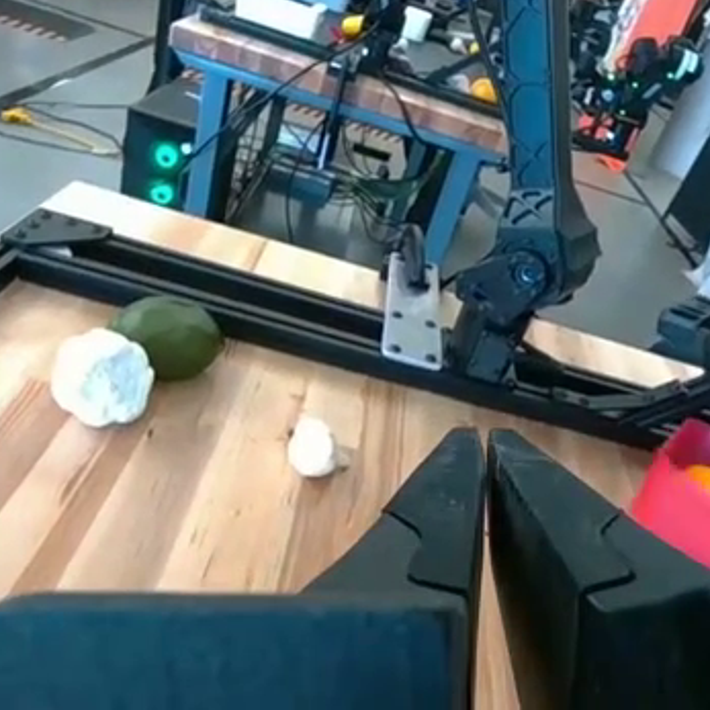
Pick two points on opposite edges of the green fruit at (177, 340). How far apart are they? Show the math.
Physical size ≈ 5.9 cm
Edges: (142, 302), (203, 368)
Apparent size = √((203 − 142)² + (368 − 302)²) = 90 px
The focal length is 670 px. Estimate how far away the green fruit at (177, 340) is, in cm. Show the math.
Distance = focal length × physical size / apparent size = 670 × 5.9 / 90 = 43.9 cm
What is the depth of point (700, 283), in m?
3.495
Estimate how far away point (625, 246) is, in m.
3.627
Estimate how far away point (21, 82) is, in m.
3.126
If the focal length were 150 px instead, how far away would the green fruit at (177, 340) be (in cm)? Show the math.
Distance = focal length × physical size / apparent size = 150 × 5.9 / 90 = 9.8 cm
